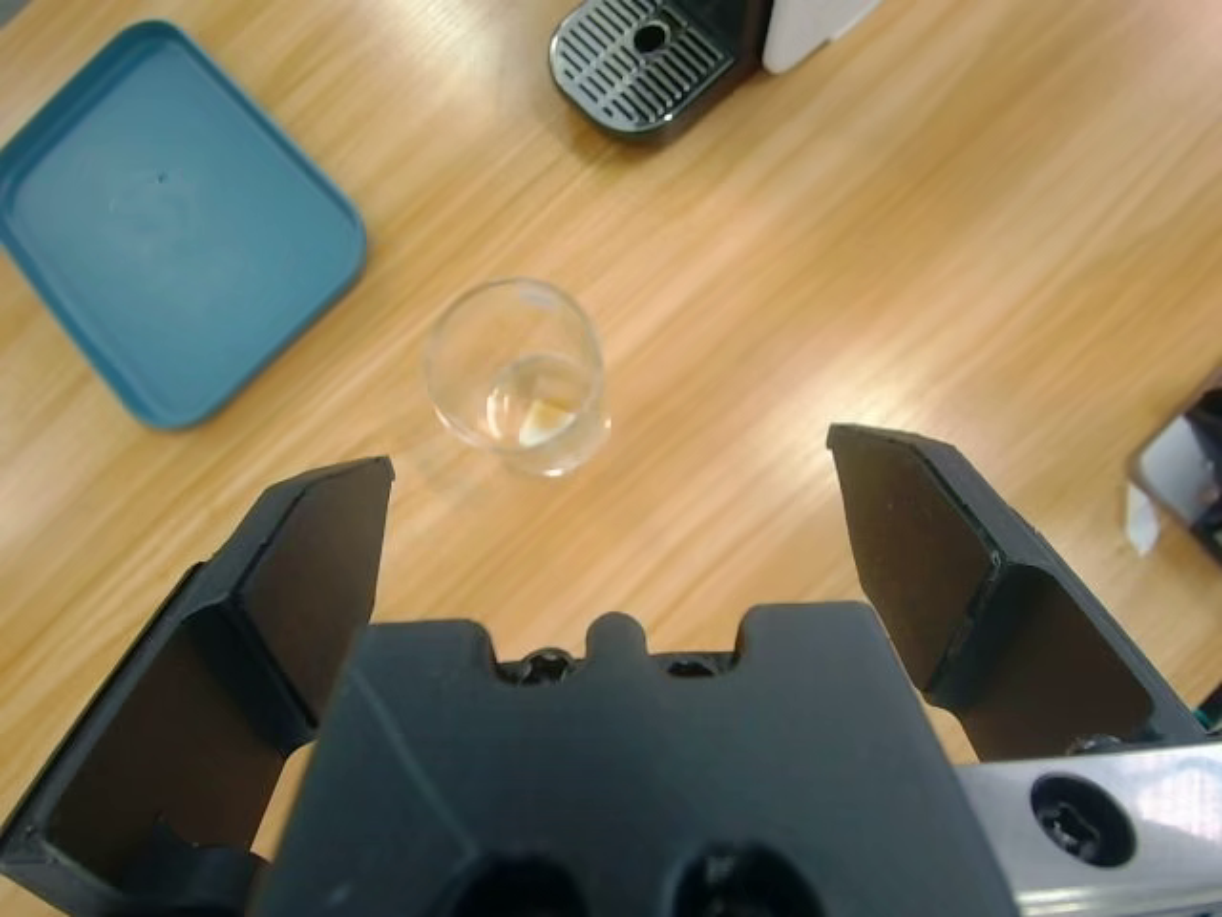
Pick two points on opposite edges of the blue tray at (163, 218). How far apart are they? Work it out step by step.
Actual size ≈ 16.9 cm
Edges: (65, 326), (271, 122)
Size in pixels = √((271 − 65)² + (326 − 122)²) = 290 px
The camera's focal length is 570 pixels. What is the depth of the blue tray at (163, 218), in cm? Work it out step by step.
Distance = focal length × actual size ÷ size in pixels = 570 × 16.9 ÷ 290 = 33.2 cm
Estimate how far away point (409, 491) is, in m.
0.306
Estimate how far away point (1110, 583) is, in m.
0.278
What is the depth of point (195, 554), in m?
0.309
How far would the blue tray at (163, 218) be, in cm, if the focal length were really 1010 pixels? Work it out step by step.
Distance = focal length × actual size ÷ size in pixels = 1010 × 16.9 ÷ 290 = 58.9 cm
